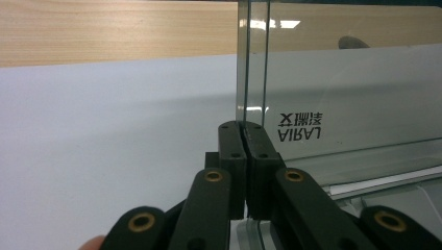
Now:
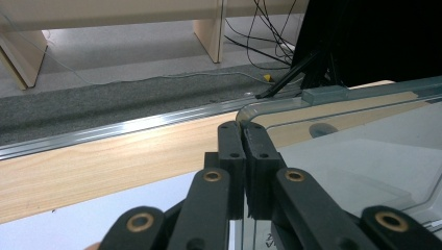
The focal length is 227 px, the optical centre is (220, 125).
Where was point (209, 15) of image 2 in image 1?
out of view
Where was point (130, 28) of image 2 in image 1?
out of view
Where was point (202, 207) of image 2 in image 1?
on the gripper
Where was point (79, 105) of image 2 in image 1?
out of view
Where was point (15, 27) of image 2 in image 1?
out of view
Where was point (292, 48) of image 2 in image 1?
out of view
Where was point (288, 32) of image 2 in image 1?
out of view
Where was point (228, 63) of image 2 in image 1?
out of view
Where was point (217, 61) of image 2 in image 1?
out of view
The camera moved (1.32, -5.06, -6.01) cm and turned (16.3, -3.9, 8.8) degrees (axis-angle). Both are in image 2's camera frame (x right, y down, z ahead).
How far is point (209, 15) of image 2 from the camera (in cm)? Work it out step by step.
Match in image 1: out of view, so can't triangulate
Depth by eye ≈ 143.0 cm
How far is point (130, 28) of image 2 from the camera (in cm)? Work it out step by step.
Match in image 1: out of view, so can't triangulate
Depth by eye ≈ 195.5 cm
